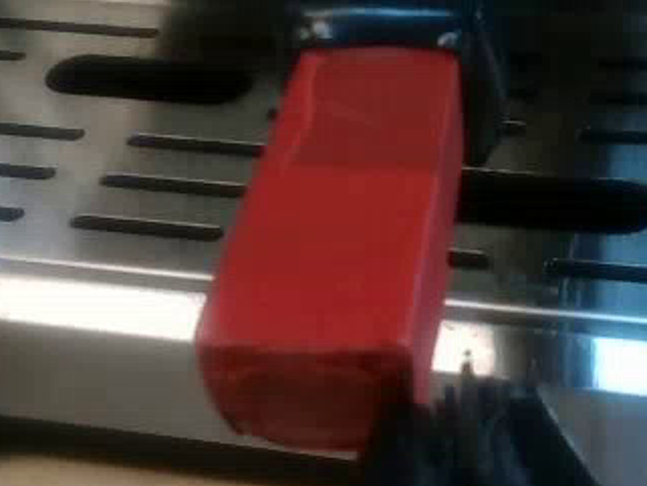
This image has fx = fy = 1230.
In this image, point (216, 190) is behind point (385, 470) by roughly 205mm.
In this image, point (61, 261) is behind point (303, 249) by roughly 156mm.
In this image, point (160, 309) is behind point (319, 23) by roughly 118mm.
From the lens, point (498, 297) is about 256mm away.
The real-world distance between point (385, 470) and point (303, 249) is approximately 37mm.
